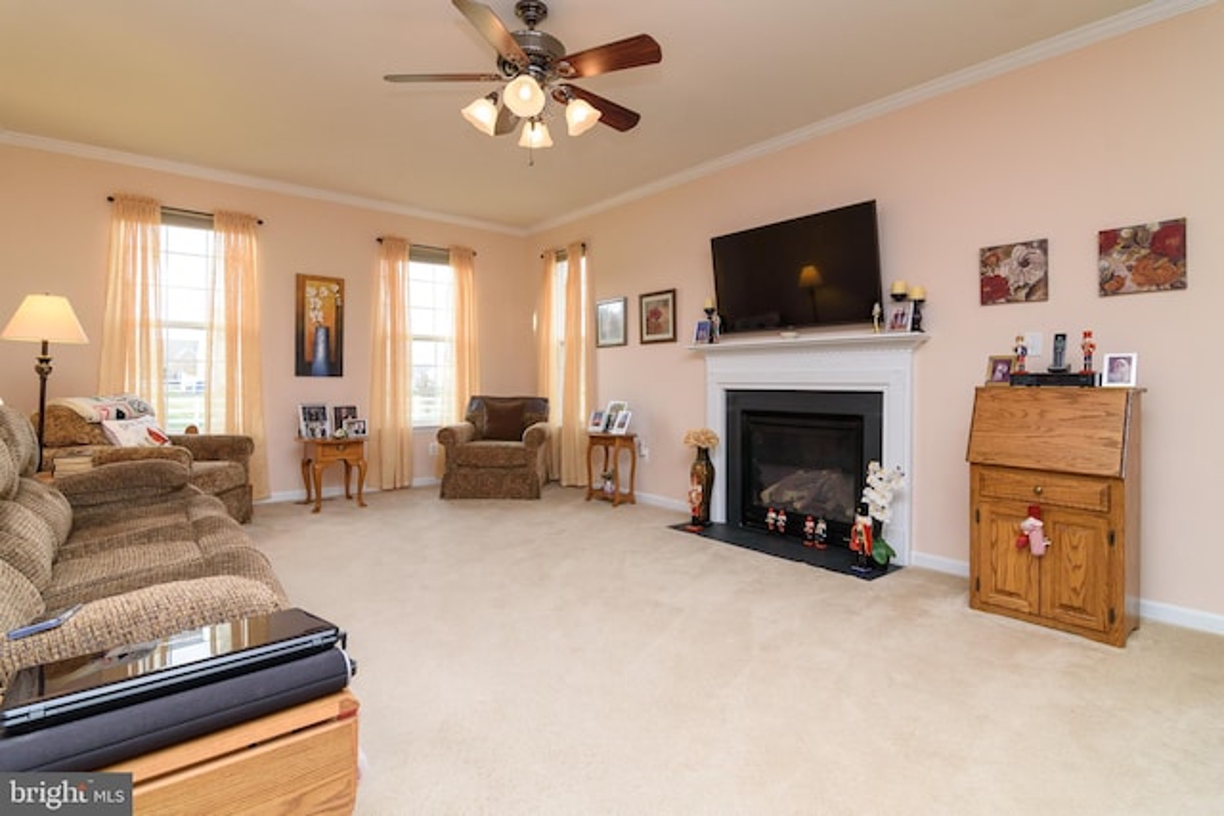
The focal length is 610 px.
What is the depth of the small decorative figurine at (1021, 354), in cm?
304.5
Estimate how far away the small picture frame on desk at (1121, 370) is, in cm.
263.3
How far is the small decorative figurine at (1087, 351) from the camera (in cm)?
275.4
